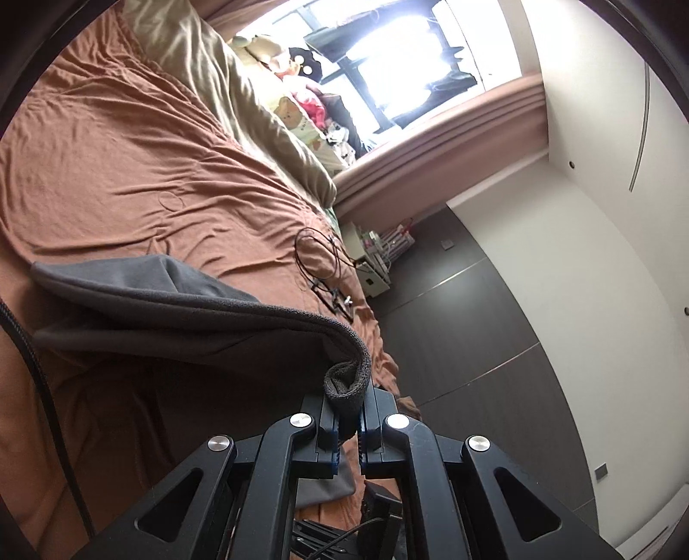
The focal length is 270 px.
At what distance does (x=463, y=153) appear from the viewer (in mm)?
1532

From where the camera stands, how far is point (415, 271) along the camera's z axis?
74.93 inches

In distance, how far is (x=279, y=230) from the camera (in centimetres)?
68.1

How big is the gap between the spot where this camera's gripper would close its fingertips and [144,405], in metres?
0.23

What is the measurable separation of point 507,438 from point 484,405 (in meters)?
0.26

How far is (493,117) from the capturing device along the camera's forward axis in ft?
4.19

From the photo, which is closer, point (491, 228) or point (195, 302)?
point (195, 302)

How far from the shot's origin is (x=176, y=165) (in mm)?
417

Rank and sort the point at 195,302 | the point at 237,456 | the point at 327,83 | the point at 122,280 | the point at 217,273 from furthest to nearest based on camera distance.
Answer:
the point at 327,83, the point at 217,273, the point at 122,280, the point at 195,302, the point at 237,456

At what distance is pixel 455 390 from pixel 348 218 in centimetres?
134.0

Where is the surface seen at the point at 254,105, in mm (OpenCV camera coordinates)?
(-349, -742, 778)

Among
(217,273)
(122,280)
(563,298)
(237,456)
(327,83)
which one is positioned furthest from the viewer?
(327,83)

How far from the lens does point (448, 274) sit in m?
1.77

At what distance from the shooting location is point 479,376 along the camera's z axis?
4.661 feet

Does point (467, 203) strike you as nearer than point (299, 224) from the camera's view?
No

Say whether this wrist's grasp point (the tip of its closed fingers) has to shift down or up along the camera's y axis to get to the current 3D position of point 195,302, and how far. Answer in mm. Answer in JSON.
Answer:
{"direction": "up", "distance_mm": 33}

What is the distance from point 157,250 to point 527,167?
2.60 metres

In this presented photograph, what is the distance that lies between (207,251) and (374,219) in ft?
5.21

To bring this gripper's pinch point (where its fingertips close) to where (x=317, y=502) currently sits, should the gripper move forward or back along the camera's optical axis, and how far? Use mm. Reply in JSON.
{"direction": "forward", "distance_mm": 181}

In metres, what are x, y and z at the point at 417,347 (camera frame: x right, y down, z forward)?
(0.482, 0.329, 1.690)

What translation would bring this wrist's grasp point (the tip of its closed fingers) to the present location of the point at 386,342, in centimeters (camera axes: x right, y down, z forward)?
(28.5, 27.5, 168.4)

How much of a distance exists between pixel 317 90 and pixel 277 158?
850mm

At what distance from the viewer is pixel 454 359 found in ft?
5.07

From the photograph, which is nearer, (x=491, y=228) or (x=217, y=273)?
(x=217, y=273)

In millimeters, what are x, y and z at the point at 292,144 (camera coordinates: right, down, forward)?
(-221, -643, 954)

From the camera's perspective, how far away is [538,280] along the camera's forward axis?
1415 mm

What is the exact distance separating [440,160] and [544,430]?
1.84 meters
